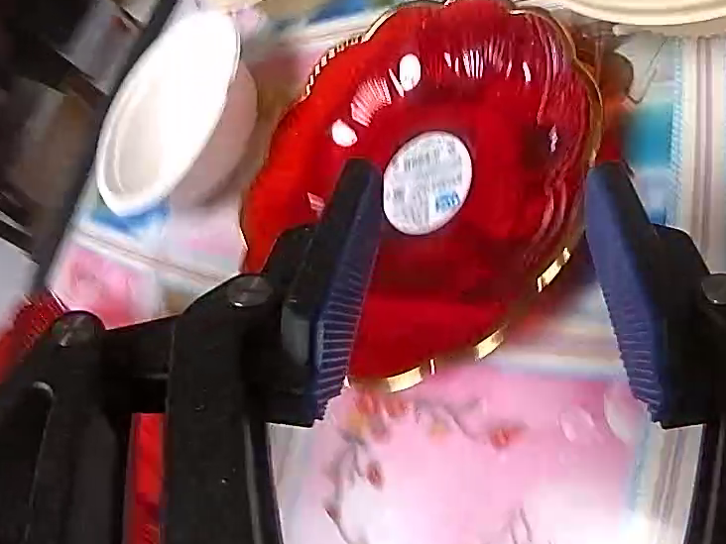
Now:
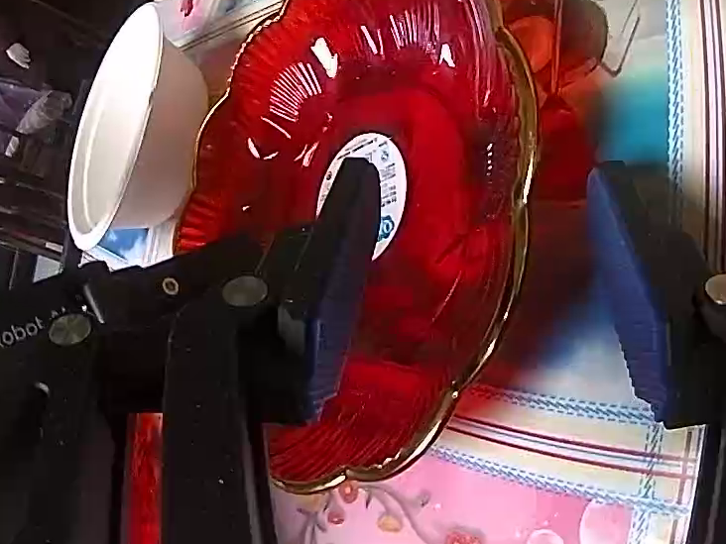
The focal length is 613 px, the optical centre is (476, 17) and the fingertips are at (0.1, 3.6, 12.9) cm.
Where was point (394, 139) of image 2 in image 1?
[460, 138]
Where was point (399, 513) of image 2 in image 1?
[447, 420]
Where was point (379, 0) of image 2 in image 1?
[463, 36]
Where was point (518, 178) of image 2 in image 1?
[583, 156]
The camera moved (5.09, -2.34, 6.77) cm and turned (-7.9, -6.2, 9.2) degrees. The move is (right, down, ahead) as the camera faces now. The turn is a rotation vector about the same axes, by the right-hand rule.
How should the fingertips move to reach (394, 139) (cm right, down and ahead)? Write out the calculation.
Match in image 1: (460, 138)
Lens distortion: small
Without the rotation = (460, 138) rotated by (7.9, 6.2, -9.2) degrees = (539, 48)
Disparity in x = 539 - 394 = 145 px
Pixels from centre = 539 - 476 = 63 px
Depth = (focal length * move right - pixels from centre * move ahead) / disparity = (613 * 5.09 - 63 * 6.77) / 145 = (3120.17 - 426.51) / 145 = 2693.66 / 145 = 18.6 cm
Right of the camera = (x - centre x) * depth / focal length = (394 - 476) * 18.6 / 613 = -2.5 cm
Down from the camera = (y - centre y) * depth / focal length = (139 - 17) * 18.6 / 613 = 3.7 cm
From the fingertips = (right, down, depth) - fingertips = (-2.5, 3.7, 18.6) - (0.1, 3.6, 12.9) = (-2.6, 0.1, 5.7) cm
Between the fingers? no
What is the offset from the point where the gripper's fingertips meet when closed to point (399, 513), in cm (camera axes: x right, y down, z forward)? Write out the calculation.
Match in image 1: (447, 420)
Lens distortion: too large to triangulate
Estimated depth: about 12.3 cm
Right of the camera: about -2.1 cm
Down from the camera: about 13.3 cm
From the fingertips = (right, down, depth) - fingertips = (-2.1, 13.3, 12.3) - (0.1, 3.6, 12.9) = (-2.2, 9.7, -0.6) cm
Between the fingers? no
